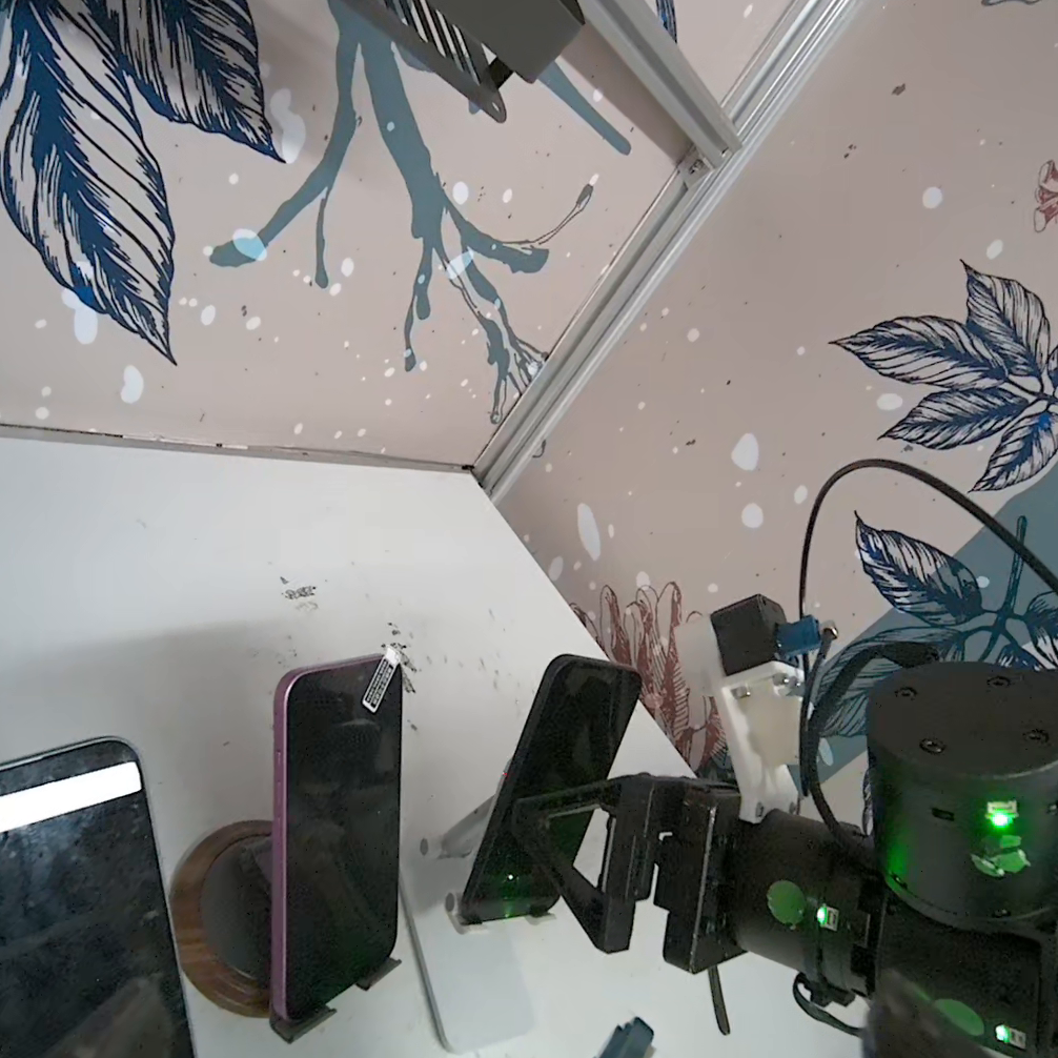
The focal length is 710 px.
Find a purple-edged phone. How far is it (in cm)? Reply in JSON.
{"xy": [337, 834], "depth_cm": 31.8}
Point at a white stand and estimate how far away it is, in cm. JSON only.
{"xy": [476, 992], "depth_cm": 41.0}
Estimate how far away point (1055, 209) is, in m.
0.56
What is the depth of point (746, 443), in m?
0.73
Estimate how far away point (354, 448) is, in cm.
75.0
